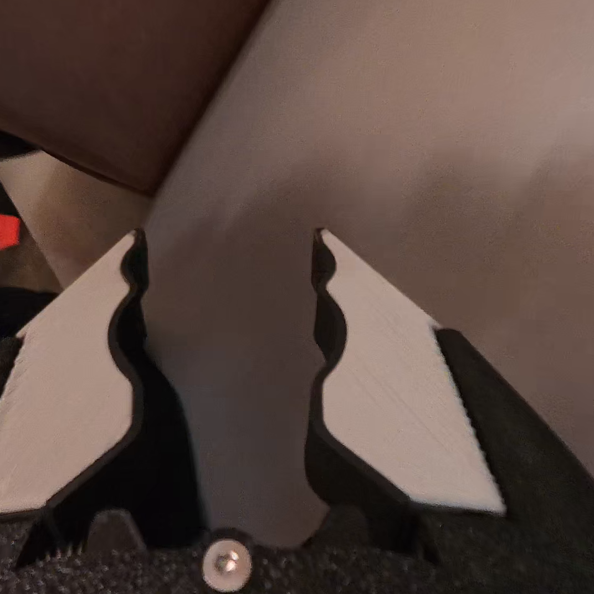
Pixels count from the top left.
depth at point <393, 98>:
29.4 centimeters
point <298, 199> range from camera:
31.6 centimeters
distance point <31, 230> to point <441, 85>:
63.1 centimeters
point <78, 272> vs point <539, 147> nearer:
Point <539, 147>
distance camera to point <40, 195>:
66.8 centimeters
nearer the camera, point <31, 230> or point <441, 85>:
Point <441, 85>
